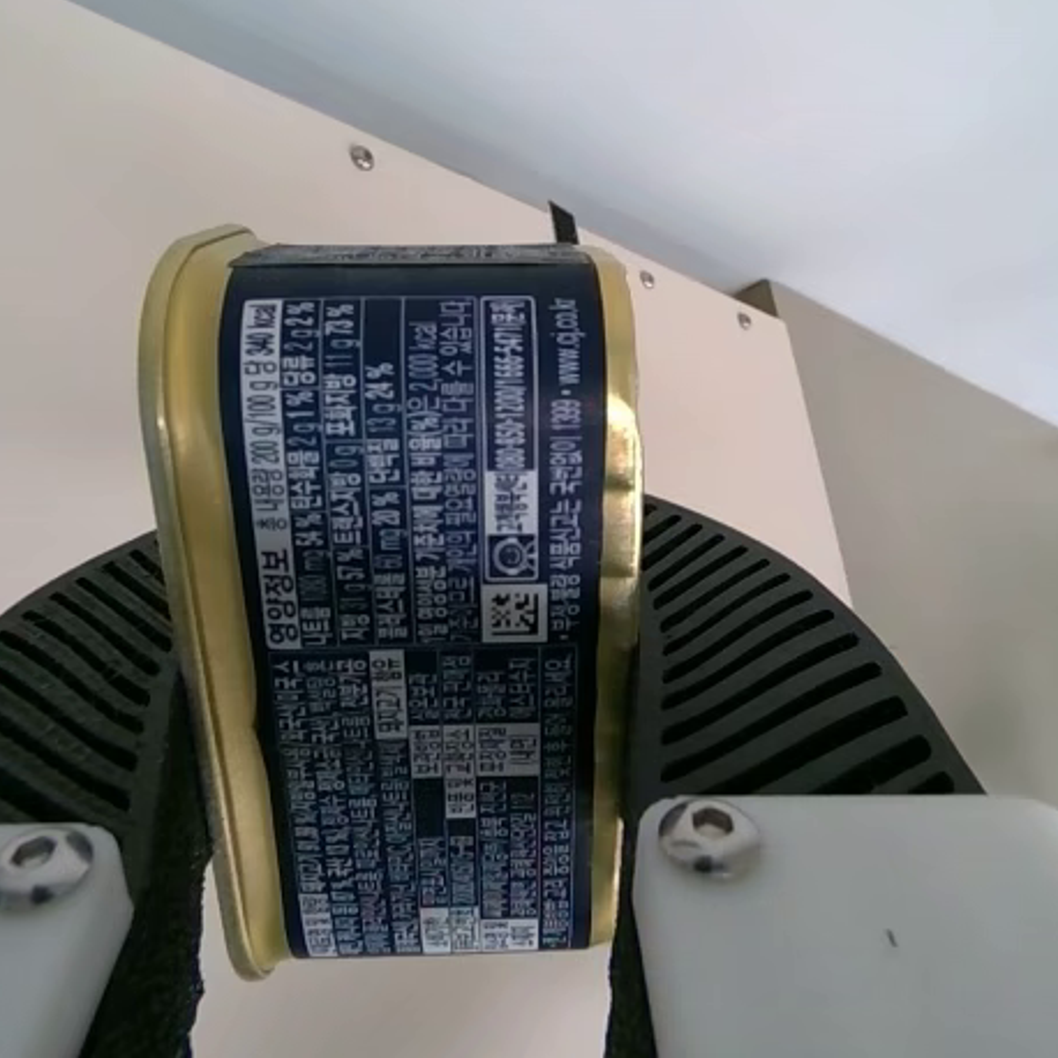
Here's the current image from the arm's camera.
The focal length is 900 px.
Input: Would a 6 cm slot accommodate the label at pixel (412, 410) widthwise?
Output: yes
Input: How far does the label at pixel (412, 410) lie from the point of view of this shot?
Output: about 3.5 in
